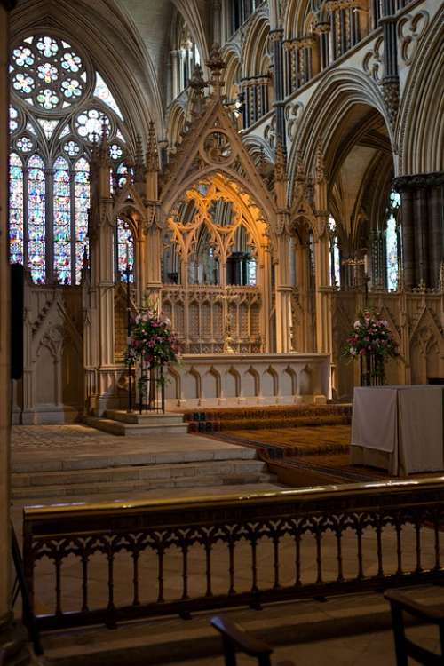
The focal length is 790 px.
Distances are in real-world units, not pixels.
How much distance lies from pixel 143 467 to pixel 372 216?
1894 centimetres

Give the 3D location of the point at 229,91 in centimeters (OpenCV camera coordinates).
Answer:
(22, -717, 2348)

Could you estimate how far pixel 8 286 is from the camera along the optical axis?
10.2ft

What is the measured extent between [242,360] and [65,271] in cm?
1436

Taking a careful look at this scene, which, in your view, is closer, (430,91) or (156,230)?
(156,230)

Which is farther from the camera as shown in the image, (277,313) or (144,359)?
(277,313)

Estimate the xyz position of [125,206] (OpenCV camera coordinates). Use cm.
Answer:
(-143, -188, 1176)

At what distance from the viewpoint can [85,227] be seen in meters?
25.5

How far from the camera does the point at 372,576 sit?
3961 mm

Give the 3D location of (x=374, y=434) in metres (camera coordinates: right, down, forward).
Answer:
(1.35, 0.90, 7.01)

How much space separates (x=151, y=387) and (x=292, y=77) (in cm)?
1138

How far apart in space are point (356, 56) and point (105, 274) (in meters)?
8.68

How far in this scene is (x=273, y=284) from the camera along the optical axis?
506 inches

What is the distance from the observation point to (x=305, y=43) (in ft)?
62.5

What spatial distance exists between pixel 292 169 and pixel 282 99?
180cm

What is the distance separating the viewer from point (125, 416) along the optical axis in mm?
10391

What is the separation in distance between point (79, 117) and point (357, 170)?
30.3 feet

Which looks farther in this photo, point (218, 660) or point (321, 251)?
point (321, 251)

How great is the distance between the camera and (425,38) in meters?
14.8

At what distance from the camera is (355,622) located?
3588 mm

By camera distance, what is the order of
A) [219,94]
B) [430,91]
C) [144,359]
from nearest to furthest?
[144,359] < [219,94] < [430,91]

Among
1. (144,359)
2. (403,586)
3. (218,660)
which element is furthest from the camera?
(144,359)

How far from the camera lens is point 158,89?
26266 mm
